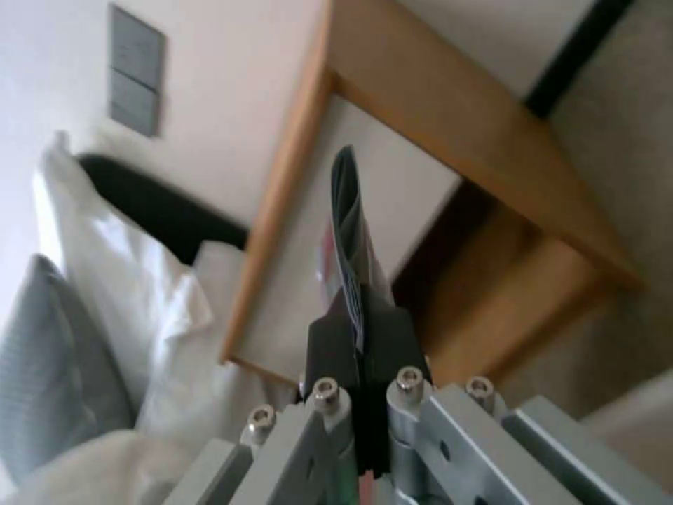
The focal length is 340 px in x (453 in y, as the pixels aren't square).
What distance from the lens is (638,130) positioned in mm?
476

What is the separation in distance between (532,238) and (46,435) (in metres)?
0.806

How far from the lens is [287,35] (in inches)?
23.16

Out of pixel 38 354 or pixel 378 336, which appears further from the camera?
pixel 38 354

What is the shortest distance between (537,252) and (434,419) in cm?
48.6

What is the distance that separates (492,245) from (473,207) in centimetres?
8.2

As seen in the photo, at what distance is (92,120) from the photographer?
69.0cm

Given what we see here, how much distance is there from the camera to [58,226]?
0.647m

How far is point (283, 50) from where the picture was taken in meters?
0.602

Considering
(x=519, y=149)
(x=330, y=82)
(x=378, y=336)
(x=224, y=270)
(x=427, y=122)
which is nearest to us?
(x=378, y=336)

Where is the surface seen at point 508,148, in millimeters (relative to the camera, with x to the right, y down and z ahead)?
(220, -103, 436)

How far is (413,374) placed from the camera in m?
0.088

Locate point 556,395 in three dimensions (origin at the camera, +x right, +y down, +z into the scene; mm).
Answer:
(313, 151, 482)

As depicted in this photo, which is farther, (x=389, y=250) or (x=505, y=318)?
(x=505, y=318)

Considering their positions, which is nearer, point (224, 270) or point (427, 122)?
point (427, 122)

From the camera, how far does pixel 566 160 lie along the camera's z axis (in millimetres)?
555

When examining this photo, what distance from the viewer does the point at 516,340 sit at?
48.8 cm

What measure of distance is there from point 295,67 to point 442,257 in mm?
389

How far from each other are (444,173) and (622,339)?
0.299m

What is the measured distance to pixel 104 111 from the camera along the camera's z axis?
0.676 m

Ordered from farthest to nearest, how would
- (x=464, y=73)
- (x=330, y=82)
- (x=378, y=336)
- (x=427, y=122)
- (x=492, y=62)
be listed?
(x=492, y=62) → (x=464, y=73) → (x=427, y=122) → (x=330, y=82) → (x=378, y=336)

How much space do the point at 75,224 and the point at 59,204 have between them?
38mm

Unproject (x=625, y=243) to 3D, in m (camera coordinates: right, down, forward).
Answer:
(0.389, -0.012, 0.454)
